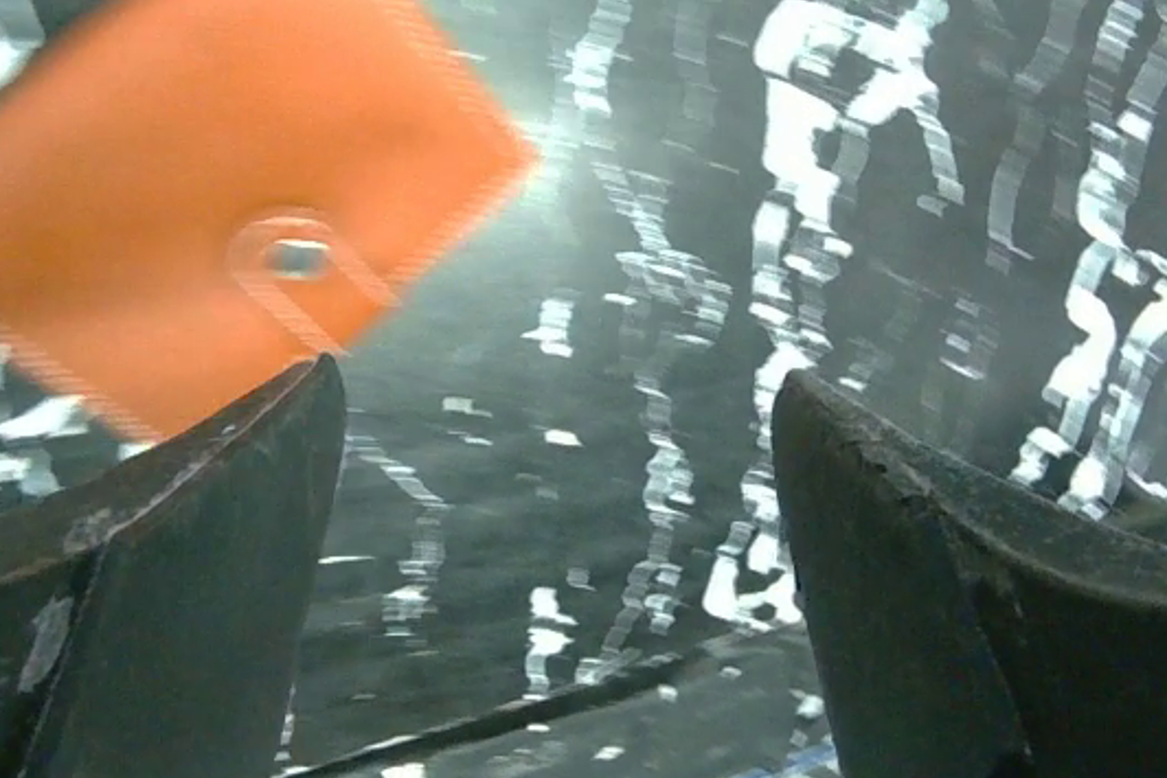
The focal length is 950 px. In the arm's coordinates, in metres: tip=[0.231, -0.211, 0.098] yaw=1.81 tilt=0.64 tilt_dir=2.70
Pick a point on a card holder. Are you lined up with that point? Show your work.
Card holder: at (248, 147)
Where the gripper would land if lowered straight down: (417, 236)
Error right in the image ≈ -0.033 m
Error up in the image ≈ 0.025 m
Image right, in the arm's axes = (cos(yaw), sin(yaw)) = (cos(1.81), sin(1.81)) = (-0.237, 0.972)
Image up, in the arm's axes = (-sin(yaw), cos(yaw)) = (-0.972, -0.237)
Move = error right · image right + error up · image up = -0.033 · (-0.237, 0.972) + 0.025 · (-0.972, -0.237) = (-0.016, -0.038) m
Goal = tip + move = (0.231, -0.211) + (-0.016, -0.038) = (0.215, -0.249) m
Distance to move = √((-0.016)² + (-0.038)²) = 0.041 m
Lined up (within 0.02 m)? 0.041 ≥ 0.02, so no
